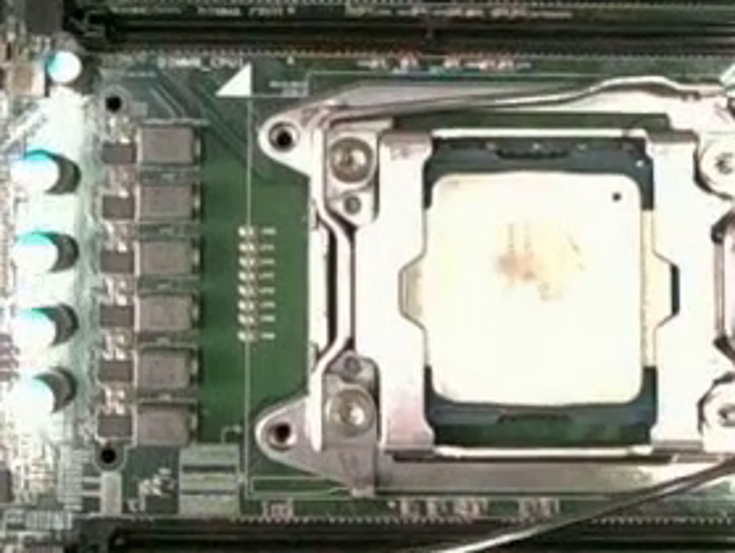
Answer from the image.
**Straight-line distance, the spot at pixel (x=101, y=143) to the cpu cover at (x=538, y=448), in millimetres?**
99

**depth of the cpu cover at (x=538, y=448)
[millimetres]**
195

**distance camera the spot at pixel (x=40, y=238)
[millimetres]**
186

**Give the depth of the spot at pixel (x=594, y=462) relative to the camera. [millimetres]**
199

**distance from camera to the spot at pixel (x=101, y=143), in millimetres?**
194

